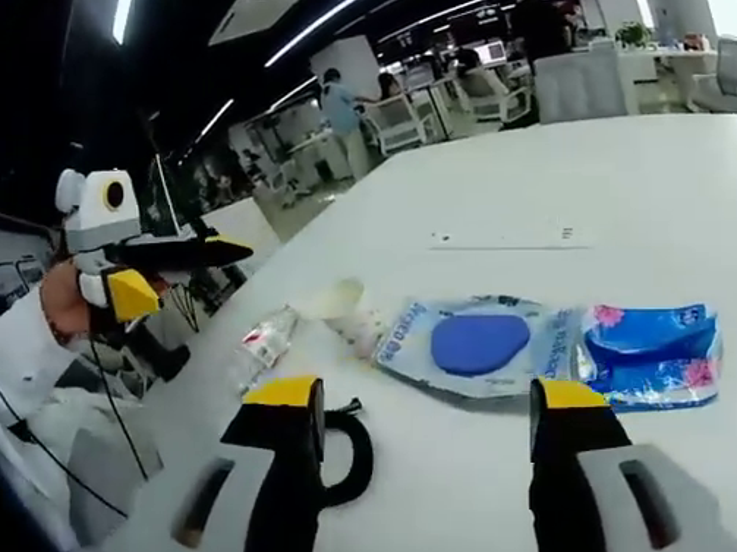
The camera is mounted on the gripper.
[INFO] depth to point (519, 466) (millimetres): 189
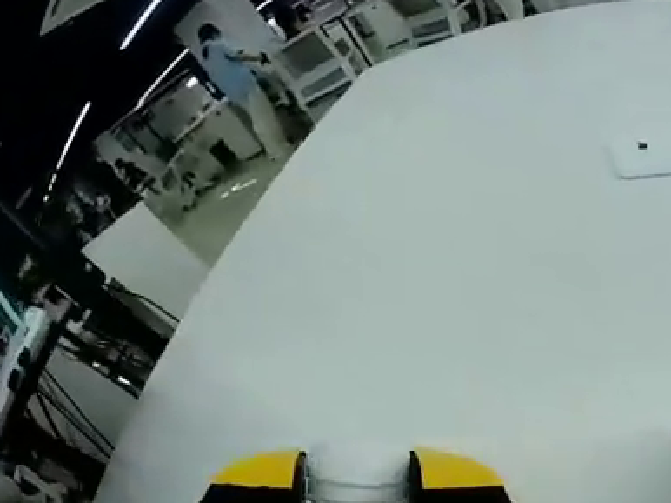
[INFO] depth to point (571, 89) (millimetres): 311
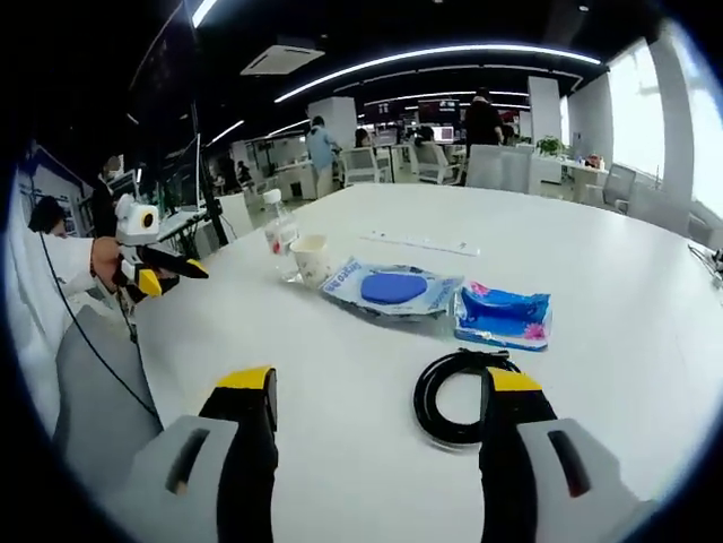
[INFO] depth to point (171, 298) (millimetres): 447
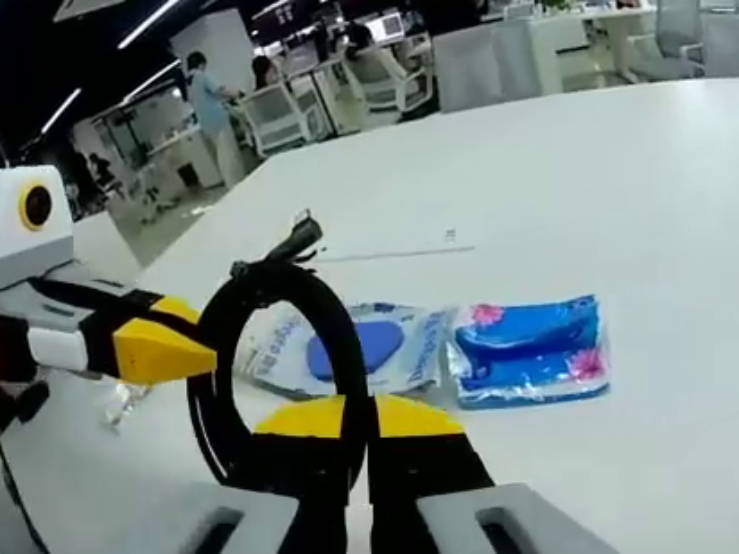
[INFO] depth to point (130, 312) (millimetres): 168
